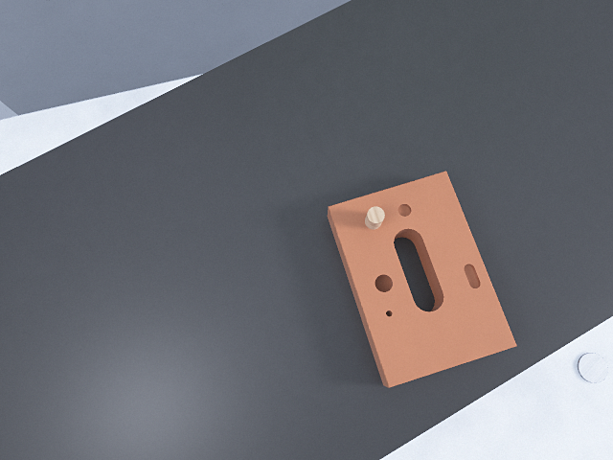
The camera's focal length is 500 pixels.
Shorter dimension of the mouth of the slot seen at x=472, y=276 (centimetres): 0.7 centimeters
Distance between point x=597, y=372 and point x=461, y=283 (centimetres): 11.6 centimeters
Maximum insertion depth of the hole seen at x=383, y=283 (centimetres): 1.2 centimeters
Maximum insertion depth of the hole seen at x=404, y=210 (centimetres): 0.4 centimeters
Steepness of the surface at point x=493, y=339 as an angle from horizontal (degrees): 0 degrees
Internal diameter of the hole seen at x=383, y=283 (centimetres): 1.2 centimeters
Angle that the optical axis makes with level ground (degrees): 76 degrees
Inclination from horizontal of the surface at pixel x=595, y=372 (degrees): 0 degrees
